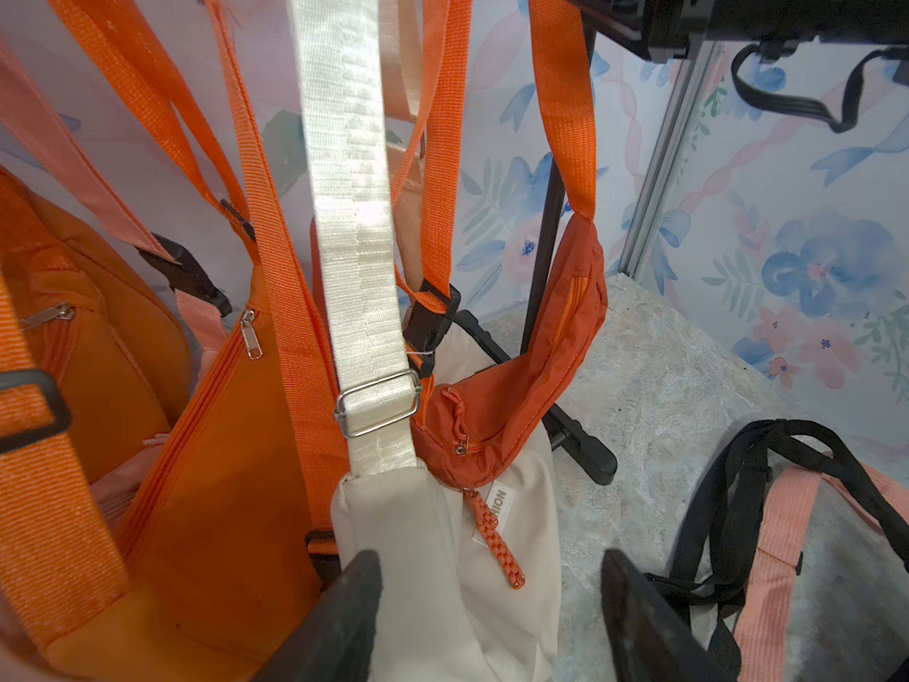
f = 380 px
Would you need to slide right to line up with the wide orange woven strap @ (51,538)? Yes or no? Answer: no
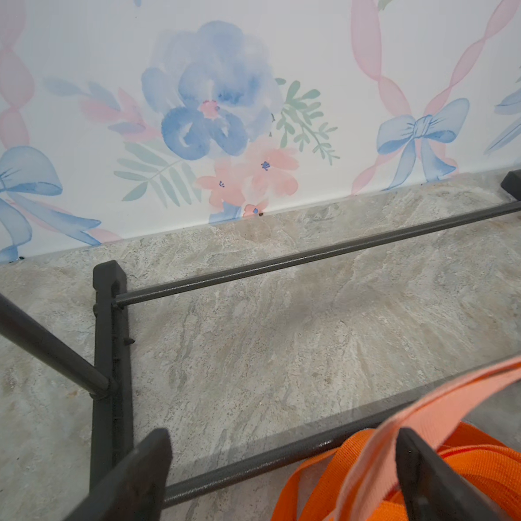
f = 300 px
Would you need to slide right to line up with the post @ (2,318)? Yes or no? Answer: no
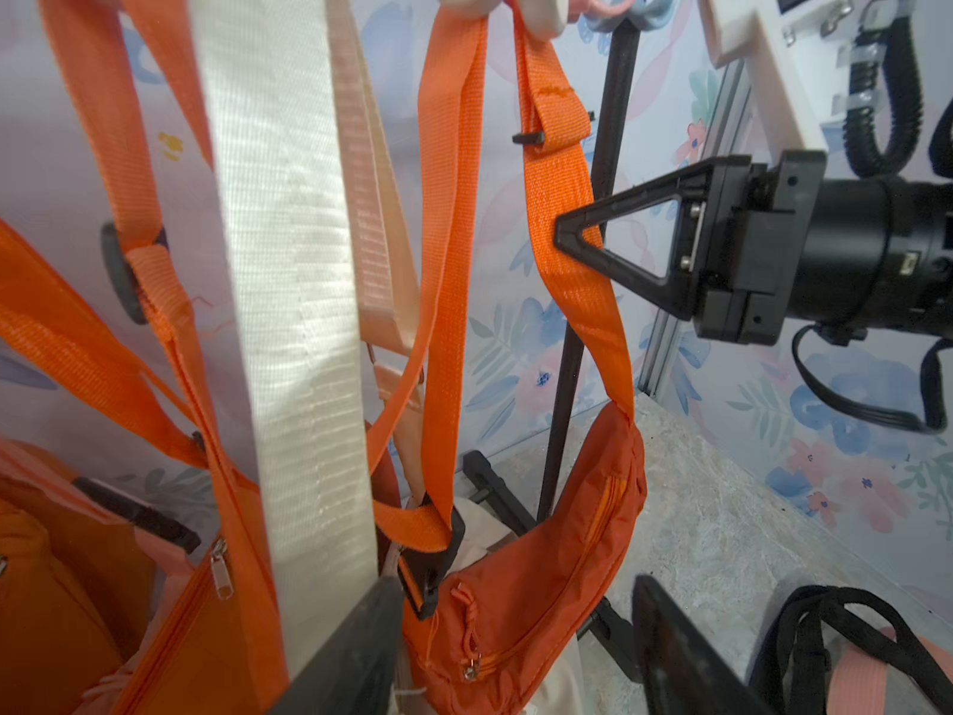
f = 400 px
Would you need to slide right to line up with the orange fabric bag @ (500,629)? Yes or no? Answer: no
